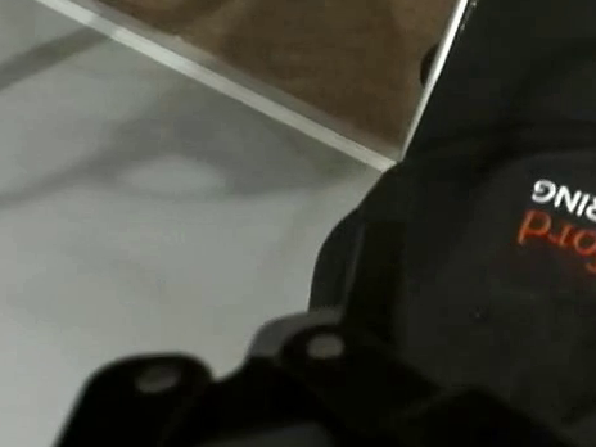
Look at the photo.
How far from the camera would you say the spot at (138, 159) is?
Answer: Close to 104 centimeters.
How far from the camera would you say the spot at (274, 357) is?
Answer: Close to 12 centimeters.
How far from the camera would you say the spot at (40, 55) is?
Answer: Close to 117 centimeters.
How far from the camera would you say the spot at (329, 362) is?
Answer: Close to 11 centimeters.
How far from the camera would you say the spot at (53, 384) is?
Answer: Close to 70 centimeters.
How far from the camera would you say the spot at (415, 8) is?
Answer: Close to 129 centimeters.
